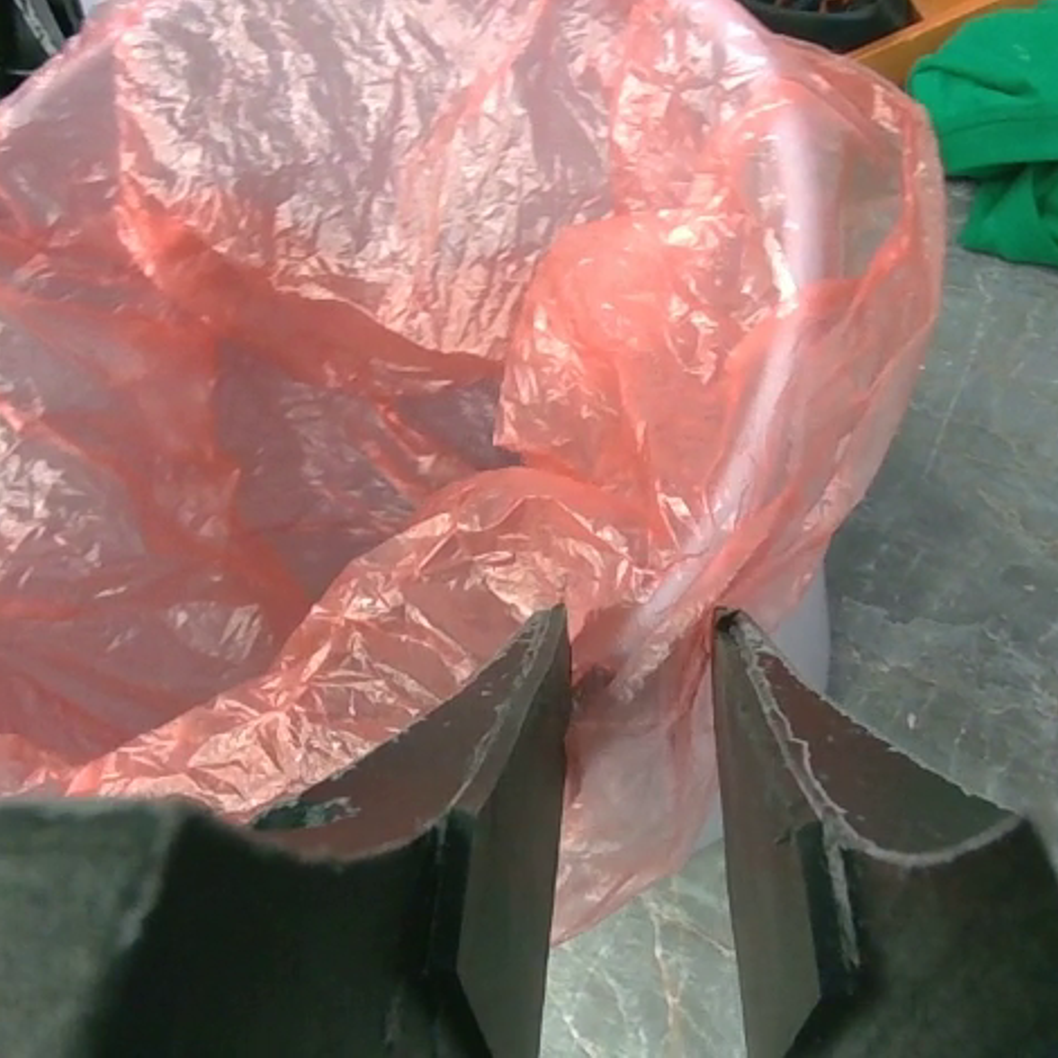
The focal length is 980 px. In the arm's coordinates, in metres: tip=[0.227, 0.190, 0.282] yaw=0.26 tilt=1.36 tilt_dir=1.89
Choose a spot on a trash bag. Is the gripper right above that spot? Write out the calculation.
Trash bag: pixel (386, 325)
Spot straight below the gripper: (639, 630)
Error right in the image ≈ -0.093 m
Error up in the image ≈ 0.122 m
Image right, in the arm's axes = (cos(yaw), sin(yaw)) = (cos(0.26), sin(0.26)) = (0.966, 0.257)
Image up, in the arm's axes = (-sin(yaw), cos(yaw)) = (-0.257, 0.966)
Move = error right × image right + error up × image up = -0.093 × (0.966, 0.257) + 0.122 × (-0.257, 0.966) = (-0.121, 0.094) m
Goal = tip + move = (0.227, 0.190) + (-0.121, 0.094) = (0.106, 0.284) m
Length of the move = √((-0.121)² + 0.094²) = 0.153 m
Lined up (within 0.02 m)? 0.153 ≥ 0.02, so no
